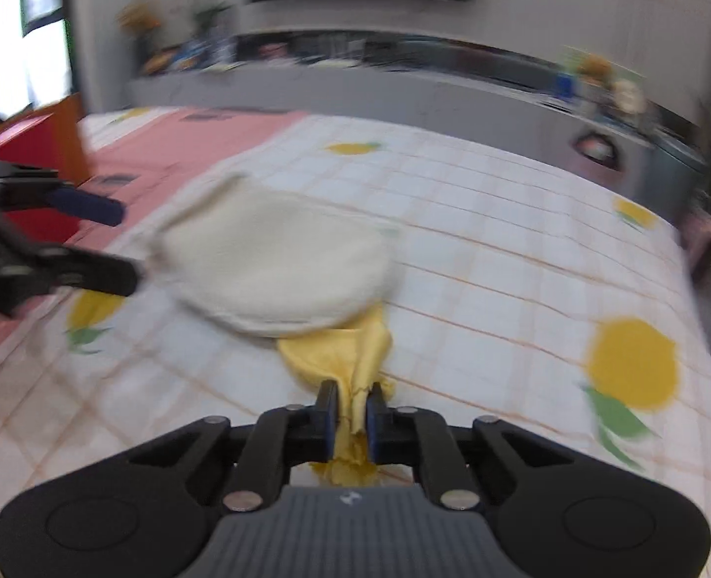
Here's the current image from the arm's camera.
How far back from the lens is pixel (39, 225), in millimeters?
227 mm.
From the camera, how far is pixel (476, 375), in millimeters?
174 mm.
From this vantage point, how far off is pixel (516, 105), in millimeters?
1229 mm.
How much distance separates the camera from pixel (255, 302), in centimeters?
19.2 cm.
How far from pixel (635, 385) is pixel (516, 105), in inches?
55.0 in.
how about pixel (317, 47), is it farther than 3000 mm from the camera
Nope.
